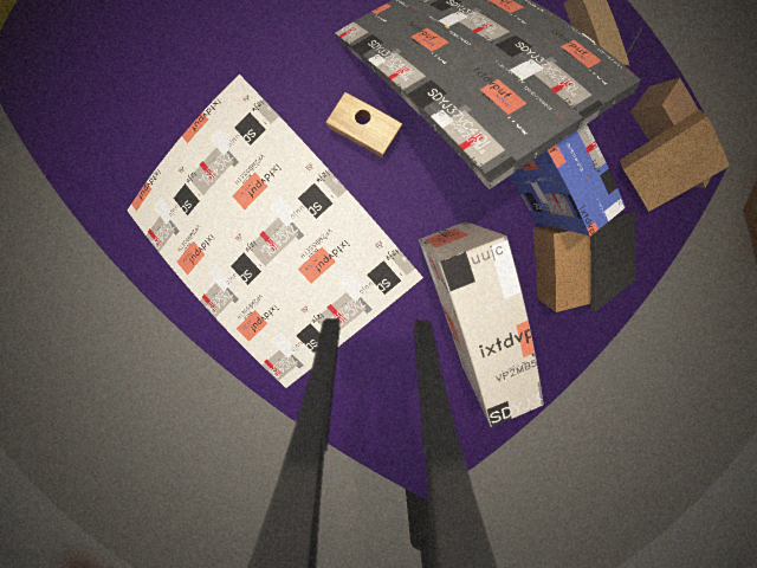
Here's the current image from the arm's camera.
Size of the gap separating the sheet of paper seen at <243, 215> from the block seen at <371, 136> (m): 0.029
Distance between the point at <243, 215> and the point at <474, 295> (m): 0.245
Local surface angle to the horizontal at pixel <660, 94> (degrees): 89
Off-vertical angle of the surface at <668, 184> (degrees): 47
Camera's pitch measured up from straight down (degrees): 15
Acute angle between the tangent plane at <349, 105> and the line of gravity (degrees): 90
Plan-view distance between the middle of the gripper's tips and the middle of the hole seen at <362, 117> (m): 0.109
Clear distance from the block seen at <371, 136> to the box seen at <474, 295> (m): 0.090
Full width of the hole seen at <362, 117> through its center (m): 0.014
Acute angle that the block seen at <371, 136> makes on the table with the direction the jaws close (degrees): 30
